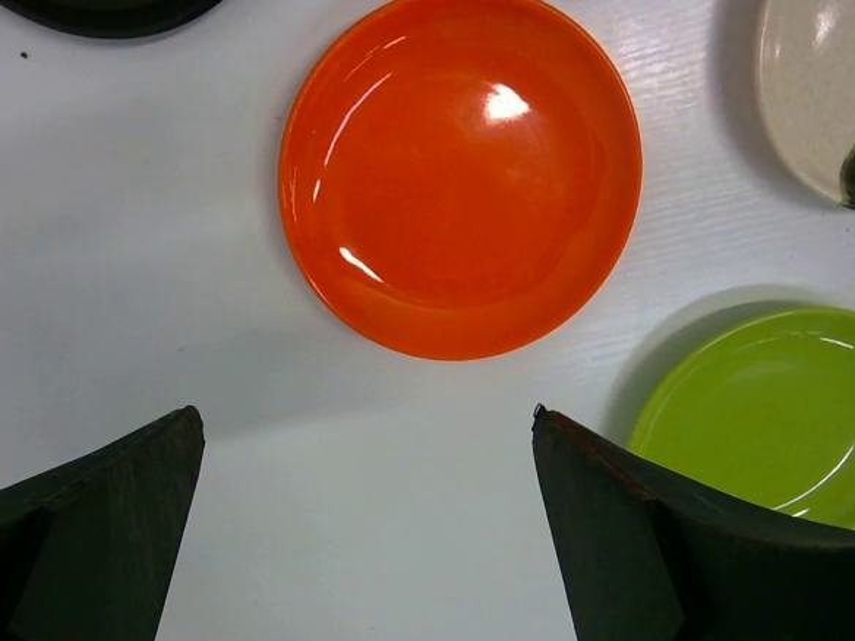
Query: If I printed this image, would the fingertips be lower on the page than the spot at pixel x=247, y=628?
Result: No.
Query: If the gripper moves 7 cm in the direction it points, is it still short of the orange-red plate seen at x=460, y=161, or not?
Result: yes
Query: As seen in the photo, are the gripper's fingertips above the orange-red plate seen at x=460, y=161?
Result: No.
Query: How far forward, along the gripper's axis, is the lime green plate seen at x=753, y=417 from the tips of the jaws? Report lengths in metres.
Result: I'd say 0.079 m.
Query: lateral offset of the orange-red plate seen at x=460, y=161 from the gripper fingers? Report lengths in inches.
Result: Something like 1.5 in right.
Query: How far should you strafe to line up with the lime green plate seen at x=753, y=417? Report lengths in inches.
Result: 7.6 in right, roughly.
